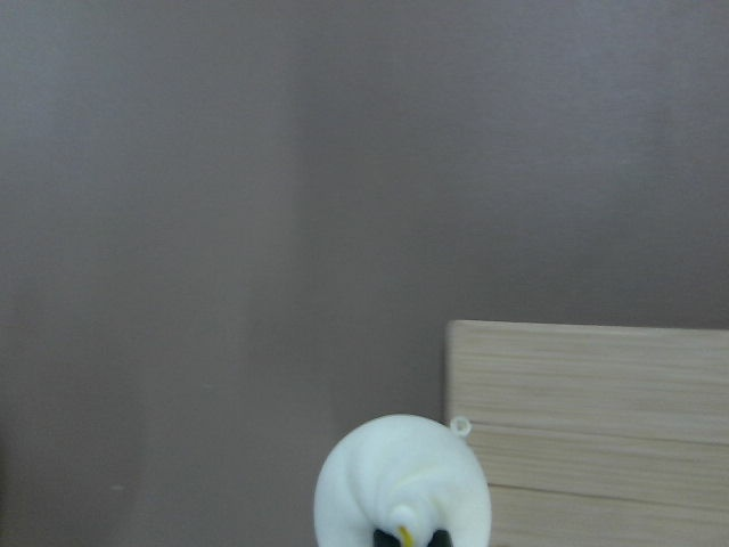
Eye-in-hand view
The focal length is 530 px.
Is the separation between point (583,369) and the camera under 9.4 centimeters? No
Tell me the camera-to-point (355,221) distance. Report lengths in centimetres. 26.0
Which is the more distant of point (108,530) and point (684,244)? point (108,530)
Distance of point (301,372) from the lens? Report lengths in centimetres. 25.2
